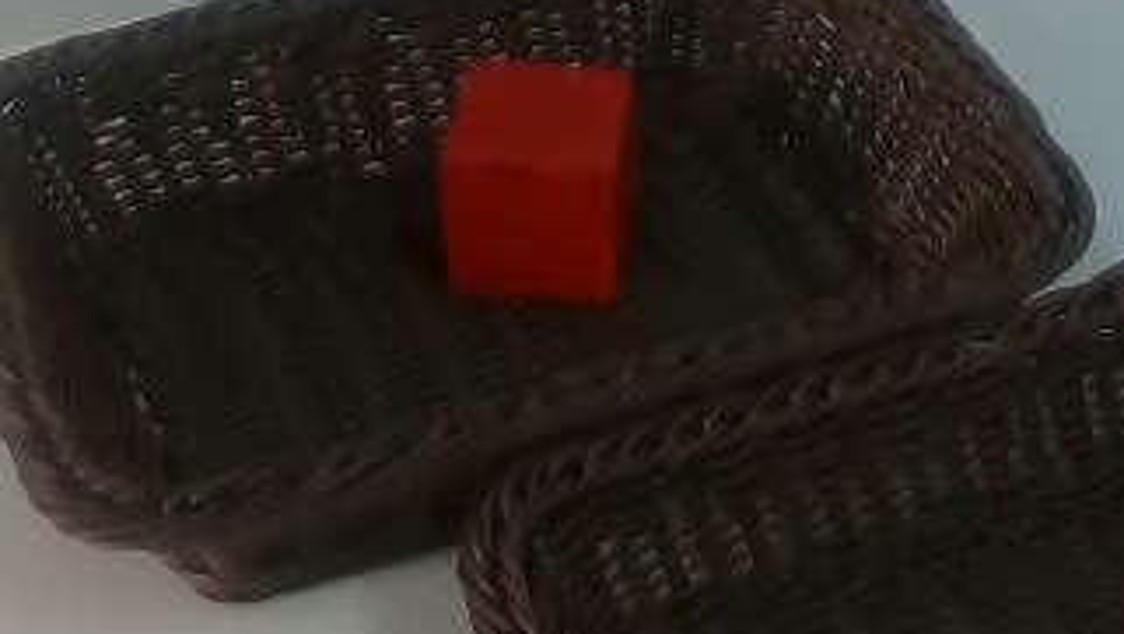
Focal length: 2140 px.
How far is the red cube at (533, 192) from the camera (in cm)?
60.0
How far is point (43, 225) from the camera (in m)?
0.606
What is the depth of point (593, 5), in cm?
66.4
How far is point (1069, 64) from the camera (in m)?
0.720
